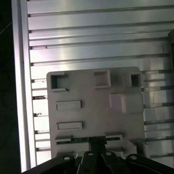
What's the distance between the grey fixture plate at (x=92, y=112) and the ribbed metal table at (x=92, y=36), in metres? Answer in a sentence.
The Euclidean distance from the grey fixture plate at (x=92, y=112) to the ribbed metal table at (x=92, y=36) measures 0.180m.
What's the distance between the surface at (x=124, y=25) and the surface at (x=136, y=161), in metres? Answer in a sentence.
The Euclidean distance from the surface at (x=124, y=25) to the surface at (x=136, y=161) measures 0.323m.
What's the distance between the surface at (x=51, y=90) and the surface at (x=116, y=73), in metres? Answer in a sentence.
The Euclidean distance from the surface at (x=51, y=90) to the surface at (x=116, y=73) measures 0.152m.
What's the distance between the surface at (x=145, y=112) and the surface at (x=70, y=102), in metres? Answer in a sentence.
The Euclidean distance from the surface at (x=145, y=112) to the surface at (x=70, y=102) measures 0.177m.
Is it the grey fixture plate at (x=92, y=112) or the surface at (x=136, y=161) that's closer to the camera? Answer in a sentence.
Of the grey fixture plate at (x=92, y=112) and the surface at (x=136, y=161), the one in front from the camera's view is the surface at (x=136, y=161).
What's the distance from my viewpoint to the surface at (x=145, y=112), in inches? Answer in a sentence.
In camera coordinates, the surface at (x=145, y=112) has a depth of 13.2in.
